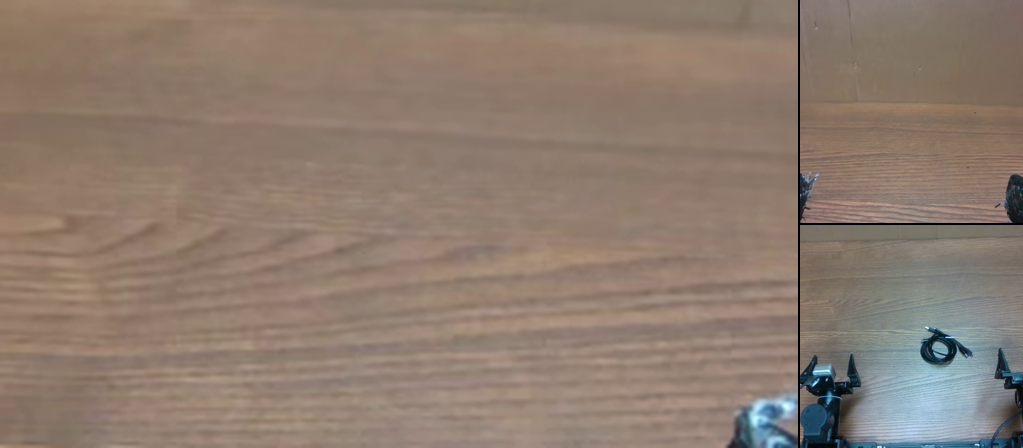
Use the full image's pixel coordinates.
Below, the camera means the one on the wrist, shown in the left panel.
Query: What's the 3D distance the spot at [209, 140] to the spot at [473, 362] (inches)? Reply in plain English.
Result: The segment joining the spot at [209, 140] and the spot at [473, 362] has a length of 7.0 in.
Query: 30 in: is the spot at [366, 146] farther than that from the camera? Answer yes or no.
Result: no
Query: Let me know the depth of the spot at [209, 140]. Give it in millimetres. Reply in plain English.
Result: The z-distance from the camera to the spot at [209, 140] is 451 mm.
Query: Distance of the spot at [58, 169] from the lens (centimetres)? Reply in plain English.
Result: Measured from the camera, the spot at [58, 169] is 41.7 cm away.
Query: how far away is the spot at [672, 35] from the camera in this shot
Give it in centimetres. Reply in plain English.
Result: The spot at [672, 35] is at a depth of 61.8 cm.
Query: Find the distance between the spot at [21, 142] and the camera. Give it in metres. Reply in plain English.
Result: The spot at [21, 142] sits 0.428 m from the camera.
